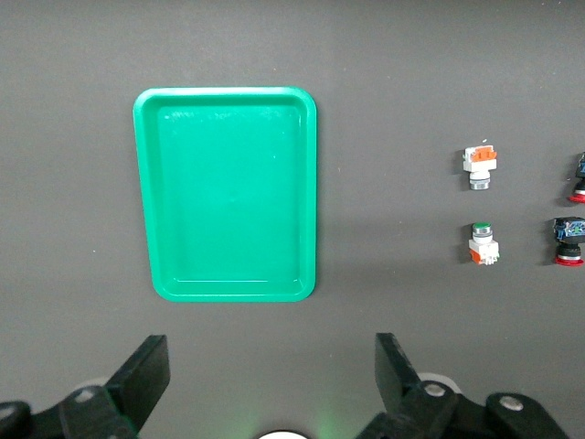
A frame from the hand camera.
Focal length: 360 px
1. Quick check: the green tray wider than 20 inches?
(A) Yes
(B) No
B
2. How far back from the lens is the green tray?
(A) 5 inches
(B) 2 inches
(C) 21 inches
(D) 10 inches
C
